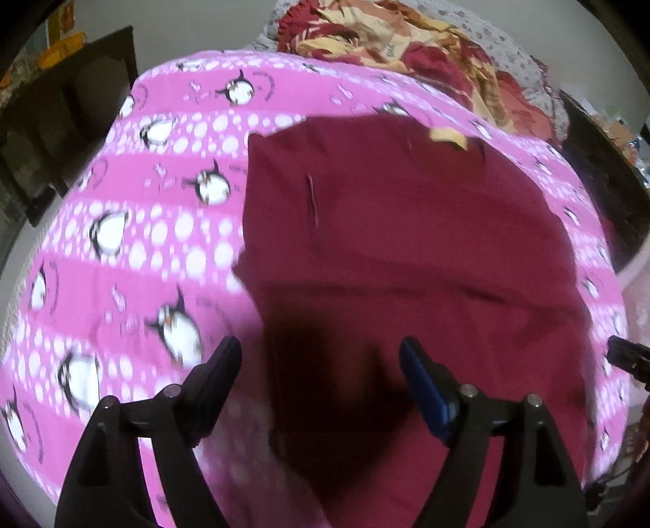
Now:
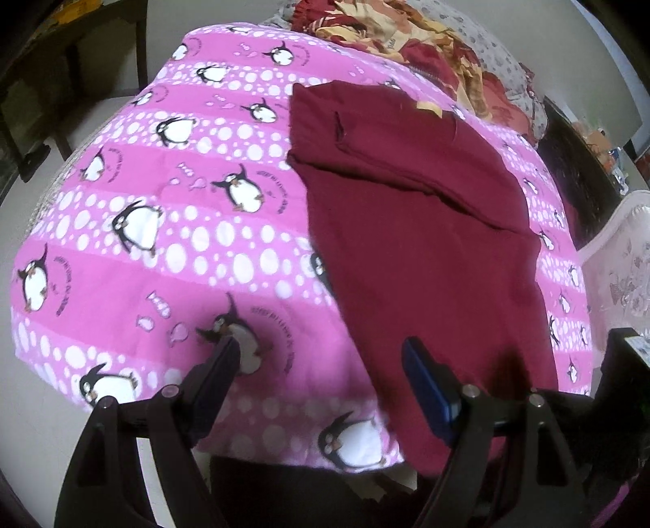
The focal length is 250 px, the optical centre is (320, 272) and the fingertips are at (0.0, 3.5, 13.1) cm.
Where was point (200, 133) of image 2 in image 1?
[132, 236]
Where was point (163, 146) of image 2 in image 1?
[96, 259]
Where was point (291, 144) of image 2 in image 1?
[244, 241]
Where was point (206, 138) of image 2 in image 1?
[139, 243]
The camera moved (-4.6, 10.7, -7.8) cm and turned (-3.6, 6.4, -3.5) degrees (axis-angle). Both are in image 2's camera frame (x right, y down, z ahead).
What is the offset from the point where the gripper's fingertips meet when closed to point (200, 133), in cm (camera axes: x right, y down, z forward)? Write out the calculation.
In image 1: (132, 236)
Lens distortion: too large to triangulate
Estimated depth ≈ 23.2 cm
Right of the camera ≈ -14.0 cm
Down from the camera ≈ -16.0 cm
From the fingertips = (right, down, depth) − fingertips = (-14.0, -16.0, 23.2) − (0.0, 3.5, 13.1) = (-14.0, -19.5, 10.1) cm
Between the fingers? no
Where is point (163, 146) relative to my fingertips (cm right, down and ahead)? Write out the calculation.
In image 1: (96, 259)
Lens distortion: too large to triangulate
Estimated depth ≈ 21.3 cm
Right of the camera ≈ -17.6 cm
Down from the camera ≈ -14.1 cm
From the fingertips = (right, down, depth) − fingertips = (-17.6, -14.1, 21.3) − (0.0, 3.5, 13.1) = (-17.6, -17.6, 8.2) cm
Between the fingers? no
